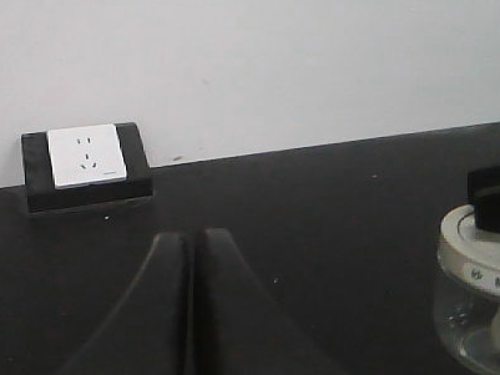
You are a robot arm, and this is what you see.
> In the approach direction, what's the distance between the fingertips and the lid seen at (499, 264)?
Still 6.4 in.
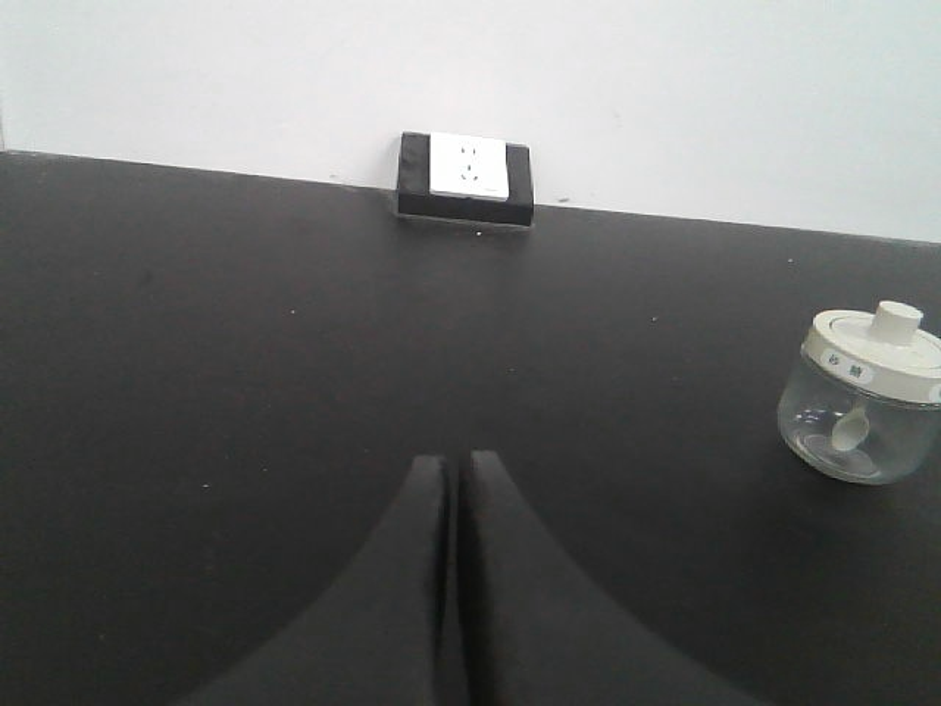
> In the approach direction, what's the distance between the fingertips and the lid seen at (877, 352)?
Still 10.2 in.
